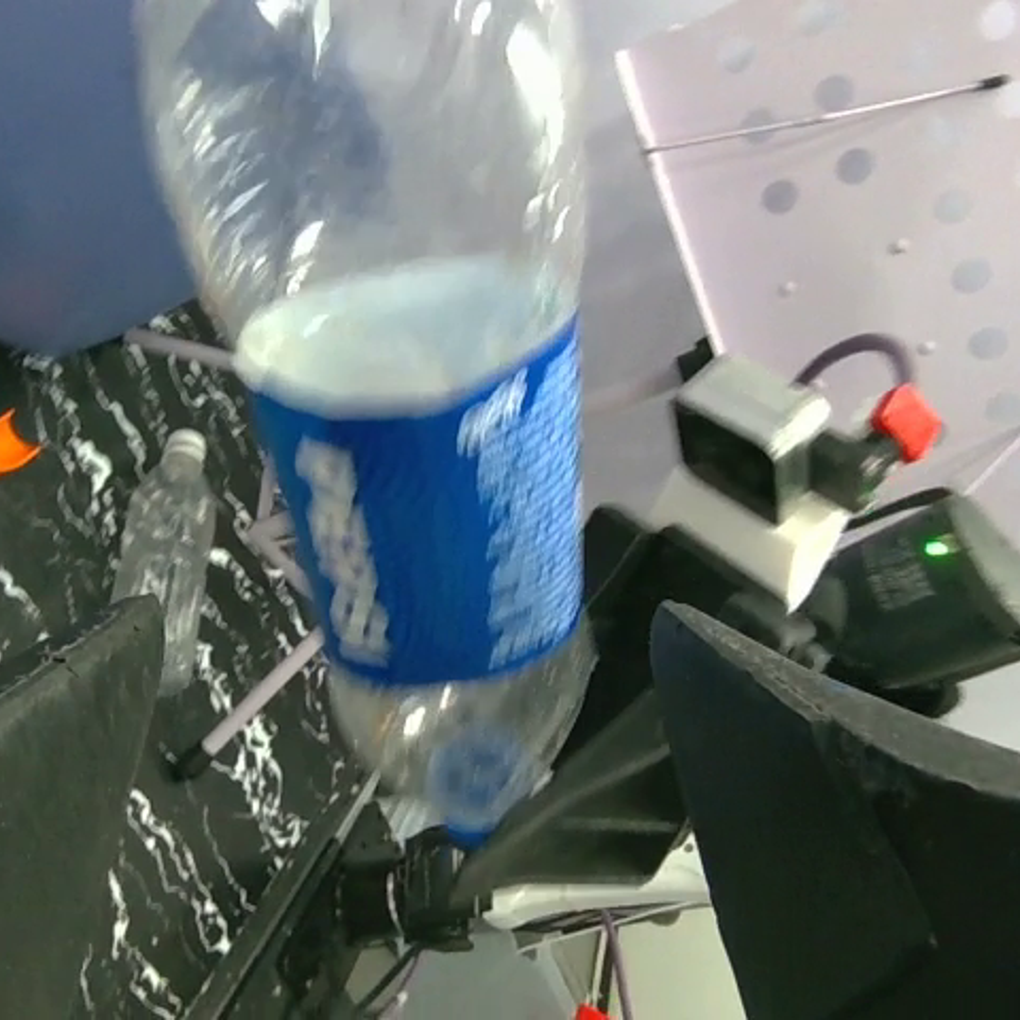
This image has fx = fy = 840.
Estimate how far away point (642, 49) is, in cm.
49.1
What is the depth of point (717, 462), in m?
0.266
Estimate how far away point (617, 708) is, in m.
0.280
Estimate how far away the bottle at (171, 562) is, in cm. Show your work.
Physical size: about 6.1 cm
Endpoints: (122, 555), (206, 567)
Size in pixels = sqrt((206 - 122)^2 + (567 - 555)^2) = 85 px
Distance = focal length * physical size / size in pixels = 840 * 6.1 / 85 = 60.3 cm
